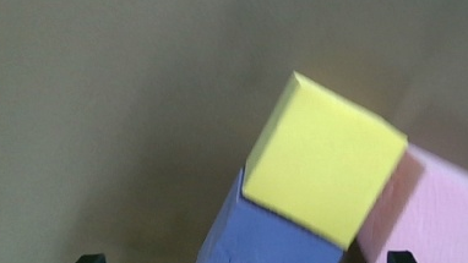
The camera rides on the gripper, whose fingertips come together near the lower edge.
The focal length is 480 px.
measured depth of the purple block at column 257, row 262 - 9.3 inches.
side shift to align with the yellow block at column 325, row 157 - Right by 1.3 inches.
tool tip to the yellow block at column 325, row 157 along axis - 2.6 inches.
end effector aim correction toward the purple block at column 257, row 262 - Right by 0.0 inches; down by 1.4 inches.
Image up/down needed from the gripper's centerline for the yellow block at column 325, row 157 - Up.
